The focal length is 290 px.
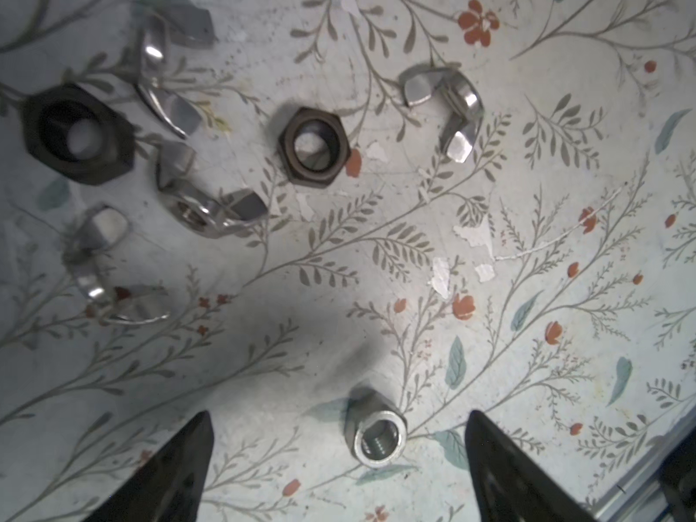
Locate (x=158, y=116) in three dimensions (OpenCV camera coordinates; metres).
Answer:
(-0.060, -0.043, 0.090)

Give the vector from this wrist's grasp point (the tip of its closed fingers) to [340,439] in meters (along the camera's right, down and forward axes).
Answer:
(0.000, 0.022, 0.032)

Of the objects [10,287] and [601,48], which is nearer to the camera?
[10,287]

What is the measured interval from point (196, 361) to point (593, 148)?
20.3 cm

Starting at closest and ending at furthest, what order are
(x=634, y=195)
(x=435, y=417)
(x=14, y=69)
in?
(x=14, y=69), (x=435, y=417), (x=634, y=195)

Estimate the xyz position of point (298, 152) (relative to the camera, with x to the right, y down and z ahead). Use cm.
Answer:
(-1.9, -3.8, 11.1)

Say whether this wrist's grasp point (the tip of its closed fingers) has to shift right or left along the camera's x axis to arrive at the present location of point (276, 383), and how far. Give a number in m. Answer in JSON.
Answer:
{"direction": "left", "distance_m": 0.026}

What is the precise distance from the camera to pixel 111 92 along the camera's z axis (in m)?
0.09

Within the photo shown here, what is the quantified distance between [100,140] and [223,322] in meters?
0.07

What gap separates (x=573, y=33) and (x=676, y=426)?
222 millimetres

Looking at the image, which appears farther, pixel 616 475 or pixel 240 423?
pixel 616 475

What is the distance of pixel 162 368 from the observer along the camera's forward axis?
10.5 cm

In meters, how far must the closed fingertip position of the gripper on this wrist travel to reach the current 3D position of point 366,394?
0.04

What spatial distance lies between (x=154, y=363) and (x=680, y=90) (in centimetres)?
27.9

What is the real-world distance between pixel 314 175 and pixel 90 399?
0.11 metres

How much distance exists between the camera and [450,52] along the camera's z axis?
0.12m

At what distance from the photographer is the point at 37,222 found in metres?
0.09

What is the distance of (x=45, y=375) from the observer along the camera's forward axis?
9.4cm

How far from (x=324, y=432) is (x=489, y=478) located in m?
0.07

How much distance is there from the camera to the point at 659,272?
17.0 cm

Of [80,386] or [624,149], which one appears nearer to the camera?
[80,386]

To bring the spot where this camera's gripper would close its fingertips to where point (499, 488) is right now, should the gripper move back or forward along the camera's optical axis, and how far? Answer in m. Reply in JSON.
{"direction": "back", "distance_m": 0.018}

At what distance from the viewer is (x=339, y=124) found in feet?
0.33

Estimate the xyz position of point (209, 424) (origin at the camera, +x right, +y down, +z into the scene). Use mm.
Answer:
(-44, 49, 91)

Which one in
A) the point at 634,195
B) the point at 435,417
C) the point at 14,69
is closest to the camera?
the point at 14,69

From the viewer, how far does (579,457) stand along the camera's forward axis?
16.8 cm

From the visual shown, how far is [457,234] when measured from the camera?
0.437 feet
